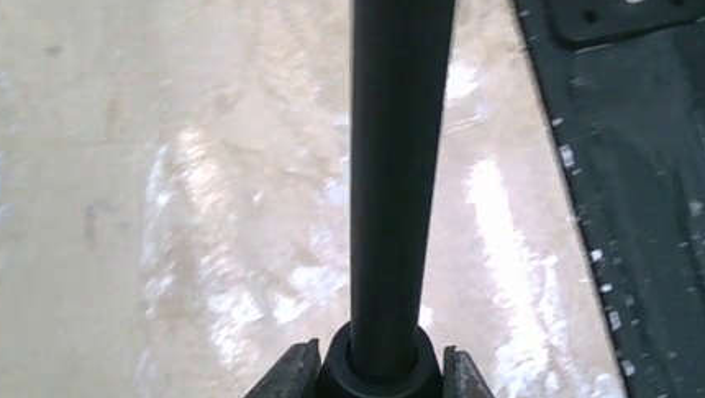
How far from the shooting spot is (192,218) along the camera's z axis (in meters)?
0.29

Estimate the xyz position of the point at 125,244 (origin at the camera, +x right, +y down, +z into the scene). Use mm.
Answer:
(-89, 19, 286)

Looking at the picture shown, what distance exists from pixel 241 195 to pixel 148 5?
3.61 inches

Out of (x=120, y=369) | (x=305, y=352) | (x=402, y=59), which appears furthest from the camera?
(x=120, y=369)

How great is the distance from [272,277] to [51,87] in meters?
0.12

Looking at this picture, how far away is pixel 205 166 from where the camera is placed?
0.29 m

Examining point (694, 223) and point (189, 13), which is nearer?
point (694, 223)

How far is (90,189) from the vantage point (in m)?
0.29

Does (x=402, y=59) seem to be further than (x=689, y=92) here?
No

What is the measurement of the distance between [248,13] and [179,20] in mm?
29

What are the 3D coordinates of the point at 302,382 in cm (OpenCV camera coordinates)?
(-0.8, 3.1, 11.9)

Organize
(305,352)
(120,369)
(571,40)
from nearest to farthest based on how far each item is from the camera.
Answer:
(305,352)
(120,369)
(571,40)

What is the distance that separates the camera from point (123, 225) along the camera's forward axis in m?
0.29

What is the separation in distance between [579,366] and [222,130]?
0.573 ft

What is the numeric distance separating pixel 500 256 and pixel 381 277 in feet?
0.62

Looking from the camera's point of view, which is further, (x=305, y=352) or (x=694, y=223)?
(x=694, y=223)

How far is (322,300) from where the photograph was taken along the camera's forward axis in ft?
0.92

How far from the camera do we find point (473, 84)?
302 mm

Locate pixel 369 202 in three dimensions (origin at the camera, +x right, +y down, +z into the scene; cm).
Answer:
(0.3, 0.1, 9.5)

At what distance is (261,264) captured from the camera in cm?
28.4

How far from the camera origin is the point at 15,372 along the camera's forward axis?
27.4 centimetres

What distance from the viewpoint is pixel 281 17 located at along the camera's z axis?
0.31 m
